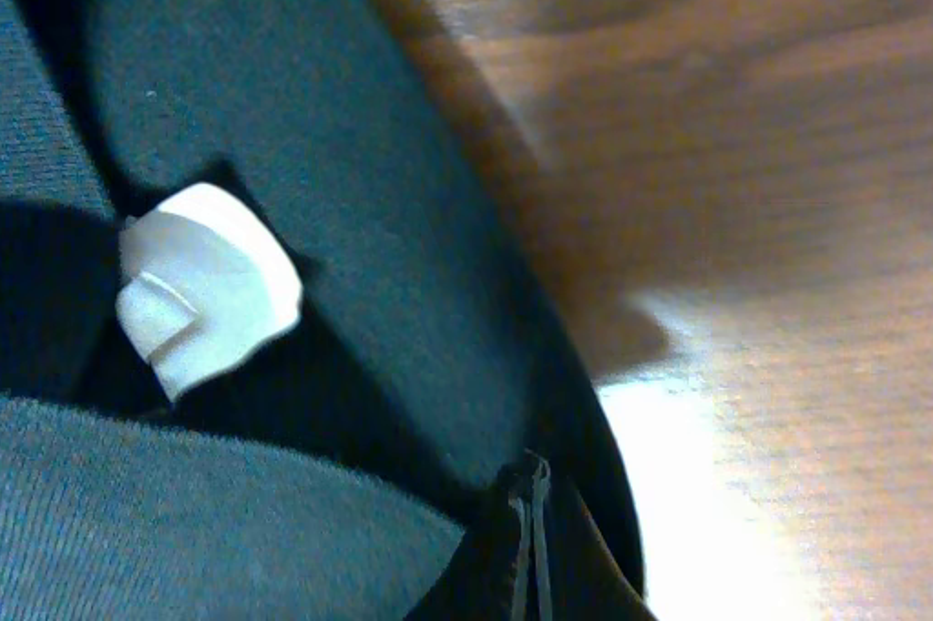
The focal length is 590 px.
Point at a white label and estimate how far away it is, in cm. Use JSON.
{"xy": [201, 292], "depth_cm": 9.7}
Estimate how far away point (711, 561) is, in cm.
13.5
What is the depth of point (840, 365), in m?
0.11
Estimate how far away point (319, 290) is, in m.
0.10
